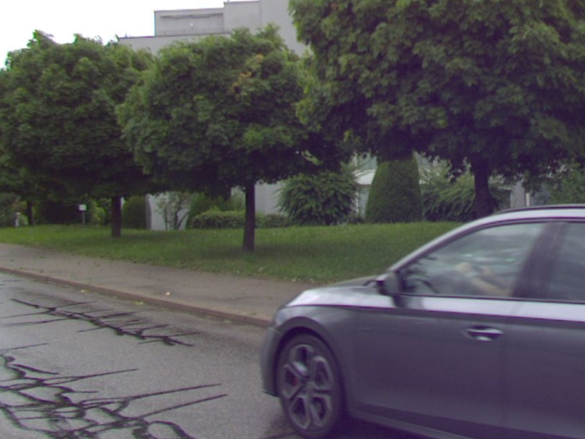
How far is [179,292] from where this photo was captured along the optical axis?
41.9ft

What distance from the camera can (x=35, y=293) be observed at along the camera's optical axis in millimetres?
13816

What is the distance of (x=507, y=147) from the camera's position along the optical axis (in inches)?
373

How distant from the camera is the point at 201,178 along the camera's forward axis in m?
16.1

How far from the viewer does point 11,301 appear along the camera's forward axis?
41.4ft

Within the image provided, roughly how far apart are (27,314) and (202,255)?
6.94 meters

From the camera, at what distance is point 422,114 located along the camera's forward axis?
918 cm

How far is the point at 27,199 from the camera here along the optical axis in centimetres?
3801

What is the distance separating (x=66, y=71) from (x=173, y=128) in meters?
6.63

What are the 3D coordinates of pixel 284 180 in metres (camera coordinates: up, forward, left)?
(0.81, 15.88, 0.12)

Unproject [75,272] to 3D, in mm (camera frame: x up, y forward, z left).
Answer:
(-1074, 17116, 4521)

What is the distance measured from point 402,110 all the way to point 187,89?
6305 millimetres

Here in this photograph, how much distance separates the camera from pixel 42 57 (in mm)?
20503

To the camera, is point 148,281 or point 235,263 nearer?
point 148,281

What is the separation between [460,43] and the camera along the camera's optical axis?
903cm

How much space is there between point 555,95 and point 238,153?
23.5ft

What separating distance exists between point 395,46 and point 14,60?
15095 millimetres

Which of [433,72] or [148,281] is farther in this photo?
[148,281]

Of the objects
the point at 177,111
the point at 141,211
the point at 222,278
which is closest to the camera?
the point at 222,278

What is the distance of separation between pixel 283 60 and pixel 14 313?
651cm

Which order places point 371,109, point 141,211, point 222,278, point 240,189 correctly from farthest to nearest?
point 141,211 → point 240,189 → point 222,278 → point 371,109

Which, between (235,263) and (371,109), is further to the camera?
(235,263)

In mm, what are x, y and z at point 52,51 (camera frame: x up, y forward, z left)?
(4206, 20155, 5960)
